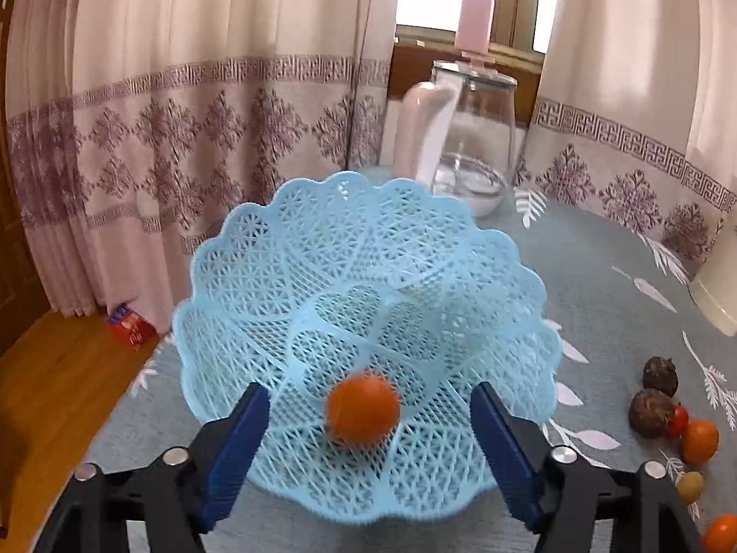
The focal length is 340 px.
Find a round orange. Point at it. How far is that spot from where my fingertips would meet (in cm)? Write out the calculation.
Where the fingertips would meet: pixel (366, 389), depth ≈ 13.1 cm
Round orange: pixel (362, 403), depth ≈ 15.1 cm
Ahead = object depth - fingertip depth = 15.1 - 13.1 = 2.0 cm
Right of the fingertips ≈ -0.2 cm
Down from the fingertips ≈ 1.2 cm
Straight-line distance = √(ahead² + right² + down²) = √(2.0² + (-0.2)² + 1.2²) = 2.3 cm
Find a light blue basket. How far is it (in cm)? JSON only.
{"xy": [313, 286], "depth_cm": 25.5}
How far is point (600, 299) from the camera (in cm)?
30.7
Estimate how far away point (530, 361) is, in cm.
18.5
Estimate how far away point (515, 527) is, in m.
0.143
